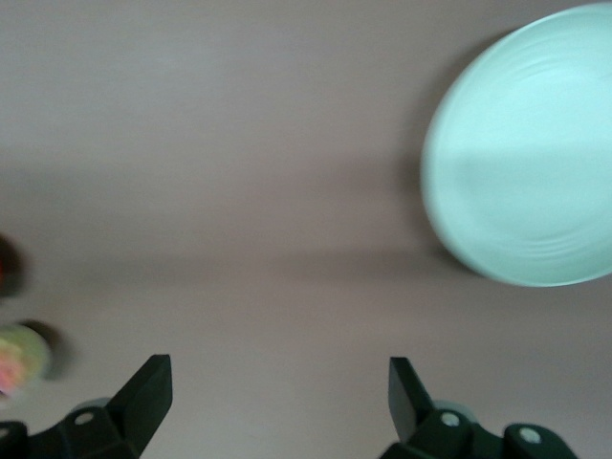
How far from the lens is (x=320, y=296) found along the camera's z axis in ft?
1.243

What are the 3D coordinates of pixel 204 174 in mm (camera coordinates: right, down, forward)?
(-98, -53, 349)

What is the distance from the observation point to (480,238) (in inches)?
13.42

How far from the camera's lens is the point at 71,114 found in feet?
1.110

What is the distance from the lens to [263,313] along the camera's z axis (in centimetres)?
38.8

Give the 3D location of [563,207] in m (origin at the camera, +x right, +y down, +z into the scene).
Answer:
(0.231, -0.022, 0.332)

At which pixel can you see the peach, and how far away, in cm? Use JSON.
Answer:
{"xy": [20, 358], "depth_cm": 36.6}

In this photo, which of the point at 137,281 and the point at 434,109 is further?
the point at 137,281

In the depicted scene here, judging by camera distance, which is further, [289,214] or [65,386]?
[65,386]

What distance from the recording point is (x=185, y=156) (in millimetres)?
344

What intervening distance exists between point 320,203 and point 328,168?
0.109ft

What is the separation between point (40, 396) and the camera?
1.445 feet

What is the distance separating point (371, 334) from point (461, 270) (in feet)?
0.369

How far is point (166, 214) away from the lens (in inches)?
14.28

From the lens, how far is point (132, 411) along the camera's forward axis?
4.61 inches

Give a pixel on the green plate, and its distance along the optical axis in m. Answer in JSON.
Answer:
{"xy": [527, 153], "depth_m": 0.320}

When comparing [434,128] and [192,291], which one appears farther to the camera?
[192,291]

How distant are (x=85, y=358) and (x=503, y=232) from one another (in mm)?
466

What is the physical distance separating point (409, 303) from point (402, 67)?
0.223 meters
